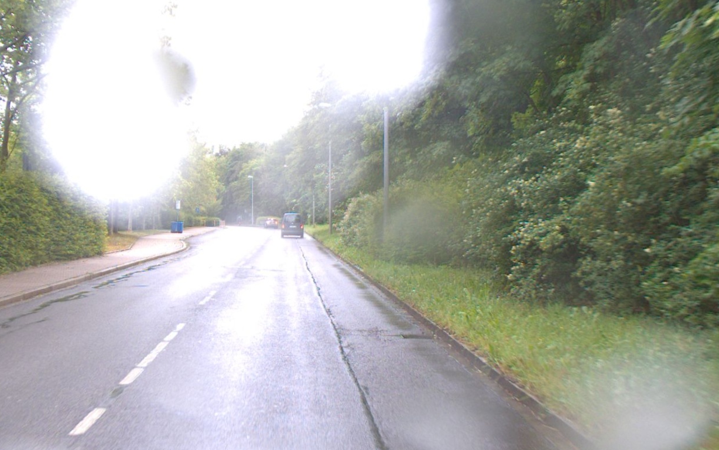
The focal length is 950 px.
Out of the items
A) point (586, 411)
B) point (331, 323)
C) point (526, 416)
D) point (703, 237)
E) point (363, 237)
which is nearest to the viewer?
point (586, 411)

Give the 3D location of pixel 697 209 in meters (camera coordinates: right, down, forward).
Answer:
(3.54, -0.16, 10.19)

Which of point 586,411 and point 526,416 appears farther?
point 526,416

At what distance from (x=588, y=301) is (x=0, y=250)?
589 inches

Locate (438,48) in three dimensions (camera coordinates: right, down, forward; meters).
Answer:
(1.34, -2.84, 16.08)

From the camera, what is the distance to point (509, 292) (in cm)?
1473

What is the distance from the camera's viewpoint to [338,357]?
34.2ft

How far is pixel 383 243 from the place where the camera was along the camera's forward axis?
90.4 ft

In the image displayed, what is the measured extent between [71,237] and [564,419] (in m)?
25.2

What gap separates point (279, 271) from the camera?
2634 cm

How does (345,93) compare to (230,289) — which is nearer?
(230,289)

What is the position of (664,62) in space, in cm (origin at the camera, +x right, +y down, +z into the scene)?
(334, -169, 1059)

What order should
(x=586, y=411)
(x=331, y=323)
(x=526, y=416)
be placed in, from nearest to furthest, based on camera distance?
1. (x=586, y=411)
2. (x=526, y=416)
3. (x=331, y=323)

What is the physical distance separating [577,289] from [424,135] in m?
16.8

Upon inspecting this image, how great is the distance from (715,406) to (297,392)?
336cm

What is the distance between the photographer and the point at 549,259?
12.0 metres

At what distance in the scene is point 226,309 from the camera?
15422mm

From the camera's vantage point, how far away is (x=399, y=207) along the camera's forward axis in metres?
27.4

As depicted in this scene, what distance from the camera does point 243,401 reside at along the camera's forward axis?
26.2ft

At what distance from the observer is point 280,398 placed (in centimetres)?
799

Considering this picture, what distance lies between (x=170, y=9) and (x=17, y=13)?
3606 mm

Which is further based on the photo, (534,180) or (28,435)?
(534,180)

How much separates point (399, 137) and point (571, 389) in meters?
22.8
